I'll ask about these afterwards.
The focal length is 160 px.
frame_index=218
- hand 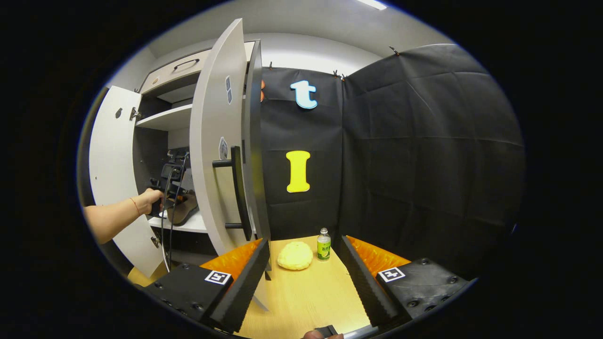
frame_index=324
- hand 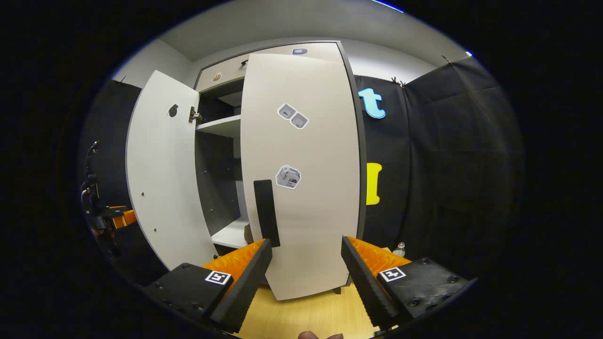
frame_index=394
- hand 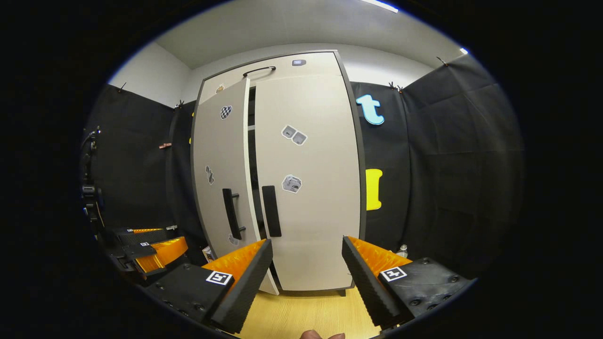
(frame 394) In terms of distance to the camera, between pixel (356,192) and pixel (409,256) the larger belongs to pixel (409,256).
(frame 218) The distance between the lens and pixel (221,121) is 195 mm.
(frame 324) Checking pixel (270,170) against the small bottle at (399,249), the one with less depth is pixel (270,170).
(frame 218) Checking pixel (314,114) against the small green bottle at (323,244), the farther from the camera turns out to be pixel (314,114).
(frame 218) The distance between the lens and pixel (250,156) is 381 mm.
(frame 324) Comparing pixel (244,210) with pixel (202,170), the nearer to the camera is pixel (202,170).
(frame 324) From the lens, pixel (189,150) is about 363 mm away.
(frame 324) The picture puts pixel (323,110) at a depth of 320 mm.
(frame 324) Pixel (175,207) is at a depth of 291 mm.
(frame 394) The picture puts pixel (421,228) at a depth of 799 mm.
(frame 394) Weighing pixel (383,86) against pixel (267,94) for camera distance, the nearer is pixel (267,94).
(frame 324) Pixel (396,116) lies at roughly 925 mm from the camera.
